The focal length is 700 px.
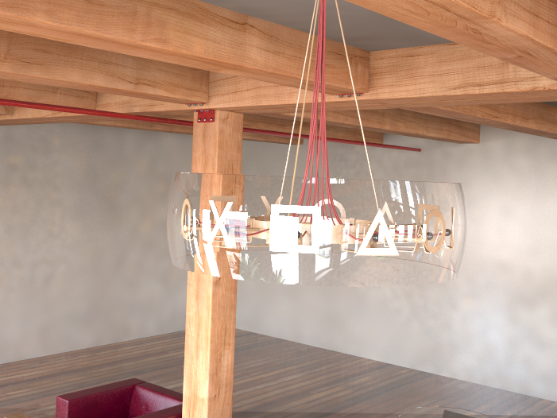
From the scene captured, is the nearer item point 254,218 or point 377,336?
point 254,218

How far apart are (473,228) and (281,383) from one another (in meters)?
3.20

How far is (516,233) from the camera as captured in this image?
893 cm

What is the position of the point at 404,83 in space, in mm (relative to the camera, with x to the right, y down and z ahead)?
(776, -779, 4332)

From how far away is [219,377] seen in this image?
5708mm

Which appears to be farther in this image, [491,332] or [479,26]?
[491,332]

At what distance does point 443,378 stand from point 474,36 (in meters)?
7.51

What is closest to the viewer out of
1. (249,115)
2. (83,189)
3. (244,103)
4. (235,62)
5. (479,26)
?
(479,26)

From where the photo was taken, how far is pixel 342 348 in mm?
10654

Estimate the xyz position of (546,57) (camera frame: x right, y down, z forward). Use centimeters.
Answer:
(117, -66, 307)

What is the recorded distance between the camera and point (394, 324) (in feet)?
33.1

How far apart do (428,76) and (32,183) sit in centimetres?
674

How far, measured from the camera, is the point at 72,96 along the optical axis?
20.3 feet

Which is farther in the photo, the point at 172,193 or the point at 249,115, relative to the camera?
the point at 249,115

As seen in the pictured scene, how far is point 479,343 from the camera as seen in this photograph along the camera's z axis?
9273 mm

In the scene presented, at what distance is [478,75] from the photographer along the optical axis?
4.02m

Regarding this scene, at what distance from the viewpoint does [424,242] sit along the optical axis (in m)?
1.61

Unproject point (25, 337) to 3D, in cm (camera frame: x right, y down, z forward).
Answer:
(-341, 172, 953)

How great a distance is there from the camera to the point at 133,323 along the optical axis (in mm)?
10932

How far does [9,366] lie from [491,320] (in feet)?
20.5

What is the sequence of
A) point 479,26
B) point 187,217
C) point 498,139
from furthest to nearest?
point 498,139 → point 479,26 → point 187,217

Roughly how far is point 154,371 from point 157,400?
9.69 feet

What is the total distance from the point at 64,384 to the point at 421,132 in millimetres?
5171
